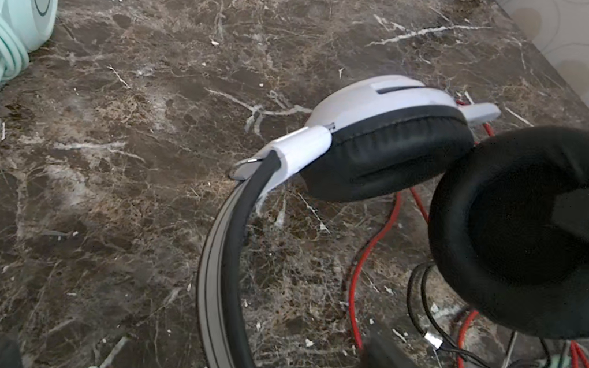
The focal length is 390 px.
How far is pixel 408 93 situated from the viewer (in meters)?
0.23

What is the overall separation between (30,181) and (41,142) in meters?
0.03

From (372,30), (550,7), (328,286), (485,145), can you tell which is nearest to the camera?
(485,145)

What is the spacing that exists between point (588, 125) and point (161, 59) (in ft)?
1.85

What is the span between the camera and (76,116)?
0.780 ft

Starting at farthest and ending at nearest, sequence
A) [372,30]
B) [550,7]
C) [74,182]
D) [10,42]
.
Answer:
[550,7] > [372,30] > [74,182] > [10,42]

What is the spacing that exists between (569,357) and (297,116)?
260mm

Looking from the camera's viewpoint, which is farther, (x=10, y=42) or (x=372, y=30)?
(x=372, y=30)

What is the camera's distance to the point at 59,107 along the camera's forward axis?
234 mm

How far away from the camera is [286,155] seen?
7.22 inches

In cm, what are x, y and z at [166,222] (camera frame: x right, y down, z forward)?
(-8.2, 2.4, 24.1)

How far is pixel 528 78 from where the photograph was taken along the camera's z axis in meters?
0.60

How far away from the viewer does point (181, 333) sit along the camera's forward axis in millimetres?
218

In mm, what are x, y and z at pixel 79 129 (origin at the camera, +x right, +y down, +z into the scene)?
(-144, -33, 235)

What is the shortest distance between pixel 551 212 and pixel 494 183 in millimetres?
27

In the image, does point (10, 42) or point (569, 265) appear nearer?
point (10, 42)

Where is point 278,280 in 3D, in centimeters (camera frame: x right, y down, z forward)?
(-1.3, 5.8, 26.7)

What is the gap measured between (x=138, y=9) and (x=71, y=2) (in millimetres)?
59

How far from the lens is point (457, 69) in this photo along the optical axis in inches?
20.84

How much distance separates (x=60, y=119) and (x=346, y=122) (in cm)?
18.3

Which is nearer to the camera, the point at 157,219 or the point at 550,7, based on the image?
the point at 157,219

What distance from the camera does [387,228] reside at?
1.102 ft

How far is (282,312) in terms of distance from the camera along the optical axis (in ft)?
0.84
